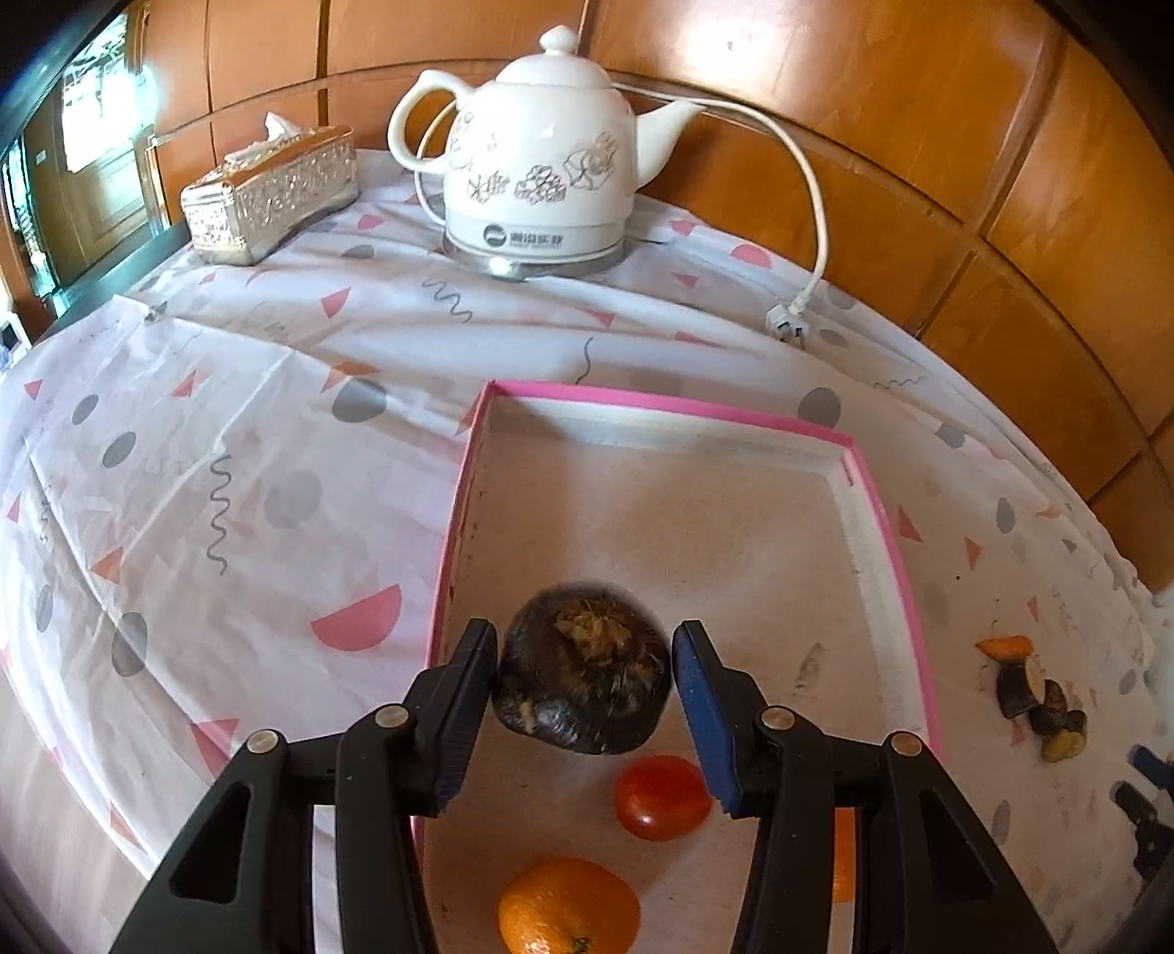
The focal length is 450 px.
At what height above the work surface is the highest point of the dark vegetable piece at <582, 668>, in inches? roughly 2.4 inches
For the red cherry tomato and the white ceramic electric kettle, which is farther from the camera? the white ceramic electric kettle
